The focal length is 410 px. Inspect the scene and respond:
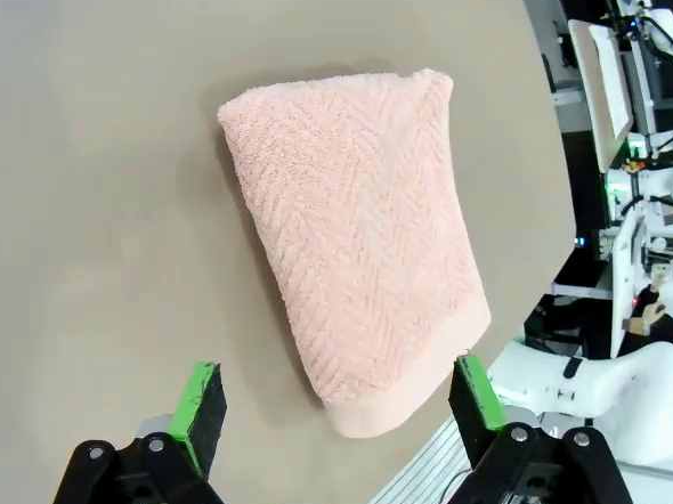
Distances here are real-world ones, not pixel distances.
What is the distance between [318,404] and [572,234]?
655 mm

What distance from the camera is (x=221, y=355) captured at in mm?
268

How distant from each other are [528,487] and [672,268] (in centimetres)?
490.0

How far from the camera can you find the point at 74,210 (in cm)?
20.3

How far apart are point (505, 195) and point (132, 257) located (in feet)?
1.543

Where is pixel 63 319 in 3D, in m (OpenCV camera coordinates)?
(-0.156, 0.039, 0.199)

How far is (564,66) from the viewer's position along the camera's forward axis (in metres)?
2.872

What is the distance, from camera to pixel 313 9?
12.12 inches

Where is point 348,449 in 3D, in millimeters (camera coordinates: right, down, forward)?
(11, 181, 349)

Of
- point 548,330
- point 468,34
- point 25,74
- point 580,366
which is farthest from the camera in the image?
point 548,330

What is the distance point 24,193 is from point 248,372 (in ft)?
0.623

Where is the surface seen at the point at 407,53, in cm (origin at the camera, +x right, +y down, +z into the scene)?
(7.3, -20.4, 38.7)

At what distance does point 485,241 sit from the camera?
48.9 cm

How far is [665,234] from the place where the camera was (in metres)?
2.131

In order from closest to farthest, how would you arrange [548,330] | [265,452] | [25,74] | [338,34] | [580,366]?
[25,74] → [265,452] → [338,34] → [580,366] → [548,330]

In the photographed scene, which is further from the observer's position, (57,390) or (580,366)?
(580,366)

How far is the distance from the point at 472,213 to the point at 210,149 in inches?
12.72

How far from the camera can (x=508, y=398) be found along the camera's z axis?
726 millimetres

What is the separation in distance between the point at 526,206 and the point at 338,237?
1.413 ft

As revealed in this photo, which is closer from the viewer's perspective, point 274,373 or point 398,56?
point 274,373

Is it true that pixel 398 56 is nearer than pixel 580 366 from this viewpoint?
Yes

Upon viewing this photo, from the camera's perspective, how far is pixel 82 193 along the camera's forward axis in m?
0.205

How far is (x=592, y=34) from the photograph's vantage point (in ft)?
4.514
